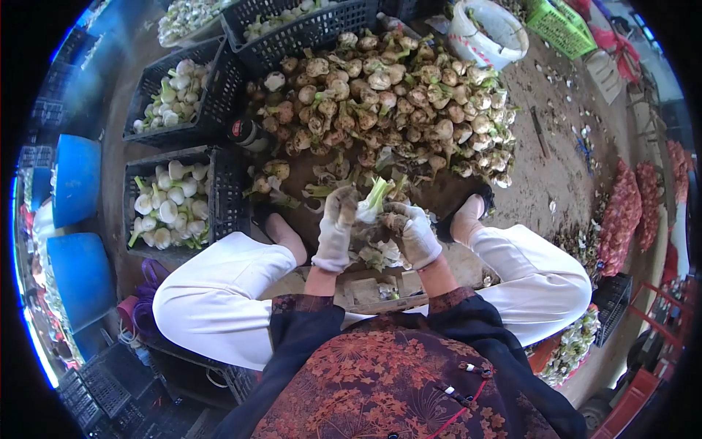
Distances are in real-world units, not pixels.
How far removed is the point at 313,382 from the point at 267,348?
16.4cm

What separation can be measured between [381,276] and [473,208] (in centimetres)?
34.3

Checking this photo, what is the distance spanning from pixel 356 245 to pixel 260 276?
0.30 m

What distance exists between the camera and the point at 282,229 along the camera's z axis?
604mm

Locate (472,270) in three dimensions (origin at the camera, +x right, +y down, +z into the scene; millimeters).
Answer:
(384, 158, 697)

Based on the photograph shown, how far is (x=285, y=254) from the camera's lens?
529 mm

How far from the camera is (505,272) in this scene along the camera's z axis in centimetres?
40.9

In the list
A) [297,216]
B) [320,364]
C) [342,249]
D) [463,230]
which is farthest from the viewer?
[297,216]

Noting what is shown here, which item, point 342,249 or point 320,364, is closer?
point 320,364

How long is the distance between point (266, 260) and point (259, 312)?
14.9 cm

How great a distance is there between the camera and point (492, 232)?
1.611ft

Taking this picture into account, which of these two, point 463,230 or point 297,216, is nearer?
point 463,230

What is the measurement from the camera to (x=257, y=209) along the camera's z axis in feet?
2.15

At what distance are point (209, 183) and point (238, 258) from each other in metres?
0.19

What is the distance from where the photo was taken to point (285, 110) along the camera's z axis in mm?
530

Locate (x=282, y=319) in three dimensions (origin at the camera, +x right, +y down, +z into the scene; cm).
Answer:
(-13.3, 16.1, 34.5)

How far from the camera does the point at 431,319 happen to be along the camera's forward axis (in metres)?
0.37

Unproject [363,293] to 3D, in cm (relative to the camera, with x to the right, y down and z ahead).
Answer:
(1.1, 22.2, 70.6)

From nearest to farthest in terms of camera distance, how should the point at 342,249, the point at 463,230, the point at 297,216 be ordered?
the point at 342,249, the point at 463,230, the point at 297,216

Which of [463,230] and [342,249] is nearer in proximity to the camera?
[342,249]

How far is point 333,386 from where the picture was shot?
0.21 meters

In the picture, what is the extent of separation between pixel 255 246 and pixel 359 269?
0.32 meters

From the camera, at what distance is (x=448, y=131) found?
1.754 feet
